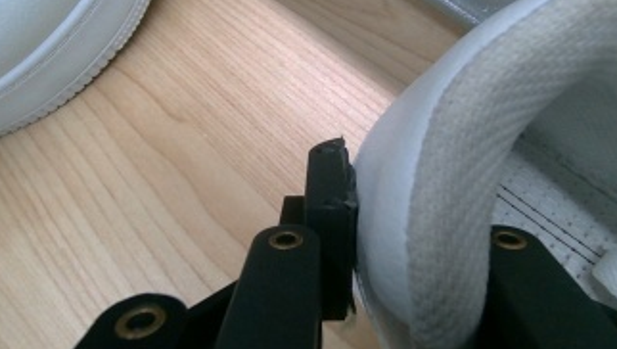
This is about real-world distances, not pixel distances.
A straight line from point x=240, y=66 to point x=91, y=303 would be 11.5 centimeters long.
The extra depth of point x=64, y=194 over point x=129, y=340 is 13.1 centimeters.
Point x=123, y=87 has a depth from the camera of 19.7 centimeters.
